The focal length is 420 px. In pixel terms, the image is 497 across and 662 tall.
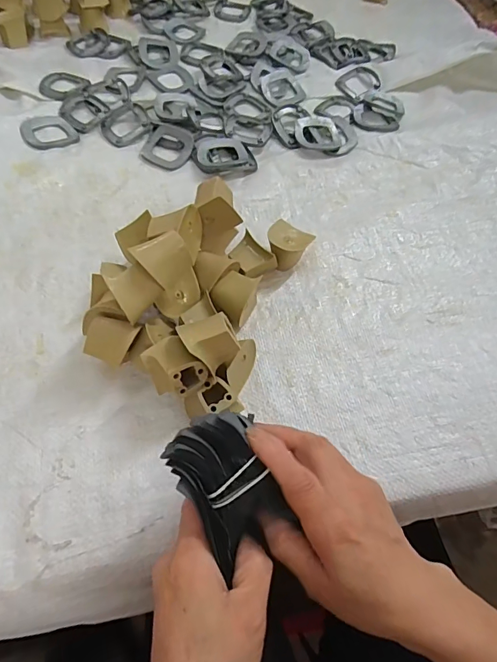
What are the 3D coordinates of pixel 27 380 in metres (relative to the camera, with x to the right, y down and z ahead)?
(-0.198, 0.044, 0.376)

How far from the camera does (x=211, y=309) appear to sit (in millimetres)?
376

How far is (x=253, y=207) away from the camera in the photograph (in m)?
0.499

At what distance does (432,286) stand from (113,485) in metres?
0.370

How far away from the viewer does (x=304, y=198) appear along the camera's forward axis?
0.511 meters

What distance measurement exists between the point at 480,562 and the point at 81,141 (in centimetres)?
115.5

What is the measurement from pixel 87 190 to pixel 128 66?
258mm

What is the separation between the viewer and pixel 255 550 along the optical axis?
0.810 ft

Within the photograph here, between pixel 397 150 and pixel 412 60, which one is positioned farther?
pixel 412 60

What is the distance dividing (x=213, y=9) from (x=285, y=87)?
0.834ft

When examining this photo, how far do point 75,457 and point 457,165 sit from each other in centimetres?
56.3

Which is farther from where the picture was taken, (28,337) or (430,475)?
(28,337)

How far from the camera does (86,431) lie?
0.357 m

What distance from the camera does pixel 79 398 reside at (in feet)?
1.217

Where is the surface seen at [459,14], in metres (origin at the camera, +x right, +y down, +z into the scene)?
(0.385, -0.578, 0.768)

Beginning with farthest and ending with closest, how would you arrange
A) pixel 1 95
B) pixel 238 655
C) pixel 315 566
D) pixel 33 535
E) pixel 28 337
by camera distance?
pixel 1 95, pixel 28 337, pixel 33 535, pixel 315 566, pixel 238 655

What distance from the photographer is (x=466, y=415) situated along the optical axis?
0.384 metres

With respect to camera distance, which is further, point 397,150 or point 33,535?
point 397,150

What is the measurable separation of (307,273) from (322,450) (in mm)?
230

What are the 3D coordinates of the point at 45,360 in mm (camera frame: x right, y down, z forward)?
(-186, 27, 387)

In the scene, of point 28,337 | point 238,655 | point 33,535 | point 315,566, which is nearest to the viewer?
point 238,655

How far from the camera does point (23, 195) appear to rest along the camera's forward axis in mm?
478

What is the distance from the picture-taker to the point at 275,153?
0.546 m
